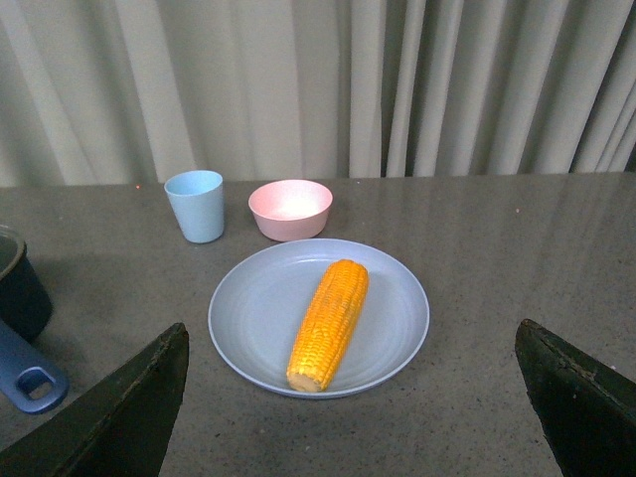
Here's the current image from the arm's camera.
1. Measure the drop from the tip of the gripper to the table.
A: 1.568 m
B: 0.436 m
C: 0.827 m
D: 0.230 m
D: 0.230 m
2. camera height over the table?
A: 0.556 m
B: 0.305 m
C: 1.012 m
B: 0.305 m
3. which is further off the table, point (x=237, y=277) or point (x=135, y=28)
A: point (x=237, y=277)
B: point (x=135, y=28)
B: point (x=135, y=28)
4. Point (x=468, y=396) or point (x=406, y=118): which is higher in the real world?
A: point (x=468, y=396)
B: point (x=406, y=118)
B: point (x=406, y=118)
